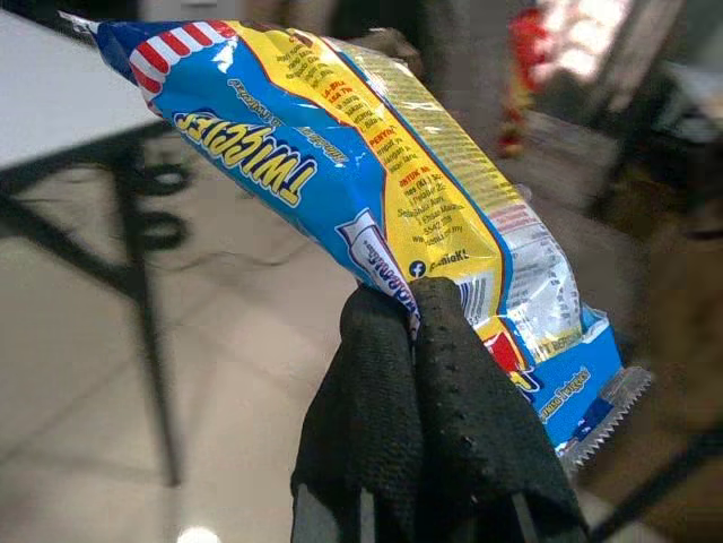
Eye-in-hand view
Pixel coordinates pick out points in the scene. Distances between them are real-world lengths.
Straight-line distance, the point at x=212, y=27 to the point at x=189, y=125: 2.6 cm.
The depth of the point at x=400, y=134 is 12.2 cm.
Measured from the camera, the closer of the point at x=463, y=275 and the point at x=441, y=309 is the point at x=441, y=309.
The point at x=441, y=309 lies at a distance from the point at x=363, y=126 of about 5.5 cm.
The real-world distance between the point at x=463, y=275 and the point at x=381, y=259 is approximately 3.3 cm.
